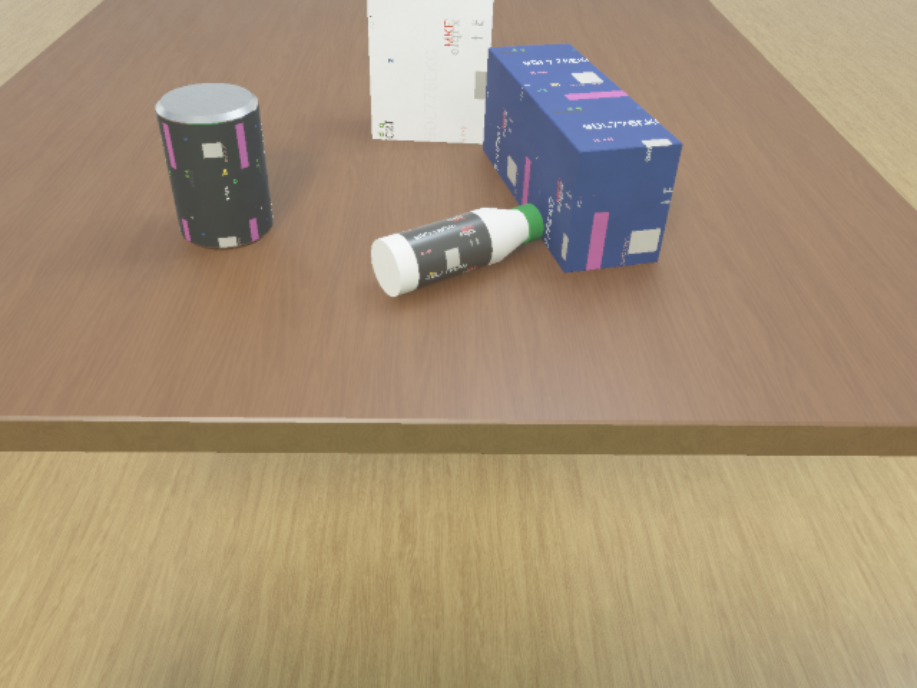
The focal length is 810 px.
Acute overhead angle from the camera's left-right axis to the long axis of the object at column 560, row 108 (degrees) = 76
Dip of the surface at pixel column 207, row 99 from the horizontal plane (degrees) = 0
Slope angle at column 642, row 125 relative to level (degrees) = 0
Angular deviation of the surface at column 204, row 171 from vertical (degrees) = 0
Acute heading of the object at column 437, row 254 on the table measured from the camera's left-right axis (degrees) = 34
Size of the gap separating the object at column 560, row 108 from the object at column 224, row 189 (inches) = 8
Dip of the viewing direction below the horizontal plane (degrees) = 38
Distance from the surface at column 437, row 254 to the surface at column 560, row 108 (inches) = 6
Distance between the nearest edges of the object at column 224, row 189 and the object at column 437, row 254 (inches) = 4
